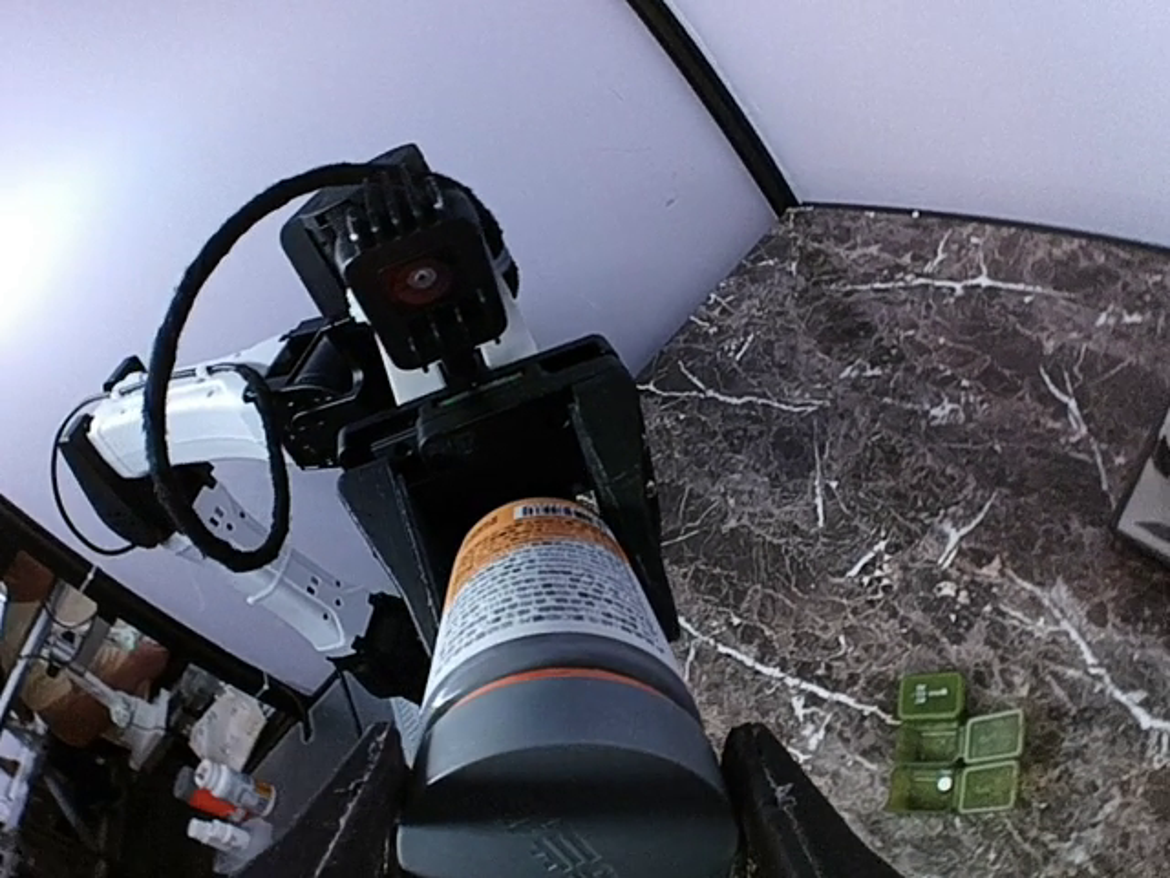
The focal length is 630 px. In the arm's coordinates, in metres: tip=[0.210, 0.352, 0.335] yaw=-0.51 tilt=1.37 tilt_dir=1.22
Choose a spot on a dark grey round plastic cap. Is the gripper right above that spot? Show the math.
Dark grey round plastic cap: pixel (582, 778)
Going straight down, the gripper lands at: (570, 758)
Offset right in the picture ≈ 0.013 m
Offset up in the picture ≈ -0.010 m
Picture right, in the arm's axes = (cos(yaw), sin(yaw)) = (cos(-0.51), sin(-0.51)) = (0.873, -0.488)
Picture up, in the arm's axes = (-sin(yaw), cos(yaw)) = (0.488, 0.873)
Move = offset right × picture right + offset up × picture up = 0.013 × (0.873, -0.488) + (-0.010) × (0.488, 0.873) = (0.006, -0.015) m
Goal = tip + move = (0.210, 0.352) + (0.006, -0.015) = (0.216, 0.337) m
Distance to move = √(0.006² + (-0.015)²) = 0.016 m
Lined up (within 0.02 m)? 0.016 < 0.02, so yes
